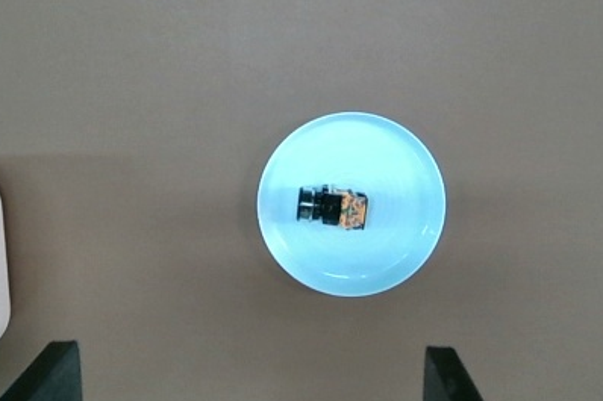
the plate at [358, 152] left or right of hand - Right.
